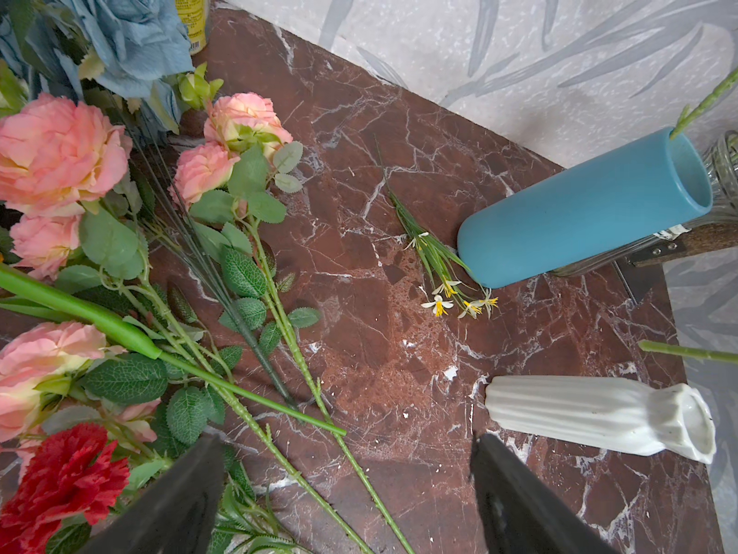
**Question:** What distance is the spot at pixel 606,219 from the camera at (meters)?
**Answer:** ~0.289 m

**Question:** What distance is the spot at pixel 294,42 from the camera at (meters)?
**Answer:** ~0.386 m

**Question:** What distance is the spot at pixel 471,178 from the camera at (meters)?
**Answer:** ~0.481 m

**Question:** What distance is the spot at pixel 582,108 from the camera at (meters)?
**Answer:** ~0.520 m

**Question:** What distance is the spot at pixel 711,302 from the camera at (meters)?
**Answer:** ~0.682 m

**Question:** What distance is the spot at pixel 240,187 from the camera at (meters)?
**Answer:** ~0.270 m

